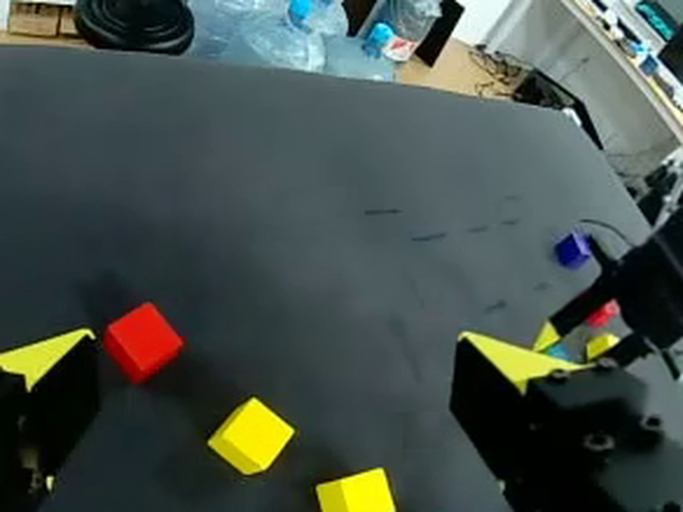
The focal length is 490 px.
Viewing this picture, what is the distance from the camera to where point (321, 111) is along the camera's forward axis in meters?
0.48

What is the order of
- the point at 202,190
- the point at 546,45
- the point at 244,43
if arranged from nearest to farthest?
the point at 202,190 → the point at 244,43 → the point at 546,45

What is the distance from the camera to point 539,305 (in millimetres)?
486

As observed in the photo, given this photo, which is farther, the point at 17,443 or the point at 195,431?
the point at 195,431

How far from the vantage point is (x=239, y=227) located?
35.3 centimetres

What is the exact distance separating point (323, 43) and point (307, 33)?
0.340 ft

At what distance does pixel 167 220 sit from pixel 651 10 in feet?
11.51

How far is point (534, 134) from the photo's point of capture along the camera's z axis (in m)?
0.73

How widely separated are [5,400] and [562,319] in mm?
377

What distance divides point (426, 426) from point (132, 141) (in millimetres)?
304

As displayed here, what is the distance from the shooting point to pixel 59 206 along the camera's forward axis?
0.927ft

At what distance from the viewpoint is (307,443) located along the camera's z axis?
0.29 meters

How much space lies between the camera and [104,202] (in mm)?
303

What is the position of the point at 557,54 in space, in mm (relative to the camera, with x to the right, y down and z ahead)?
(1614, -1359, 3106)

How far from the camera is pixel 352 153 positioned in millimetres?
466

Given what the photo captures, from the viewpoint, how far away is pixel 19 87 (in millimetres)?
305

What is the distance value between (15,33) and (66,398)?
1673 mm

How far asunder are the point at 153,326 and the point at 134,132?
0.17 m

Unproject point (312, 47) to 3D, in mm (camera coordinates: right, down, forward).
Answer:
(-73, -570, 1267)

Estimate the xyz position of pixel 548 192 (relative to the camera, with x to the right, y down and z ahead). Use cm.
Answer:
(28.9, -7.6, 63.8)

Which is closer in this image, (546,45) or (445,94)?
(445,94)

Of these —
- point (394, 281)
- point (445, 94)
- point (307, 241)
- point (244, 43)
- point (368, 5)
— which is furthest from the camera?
point (368, 5)

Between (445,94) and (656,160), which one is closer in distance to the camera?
(445,94)
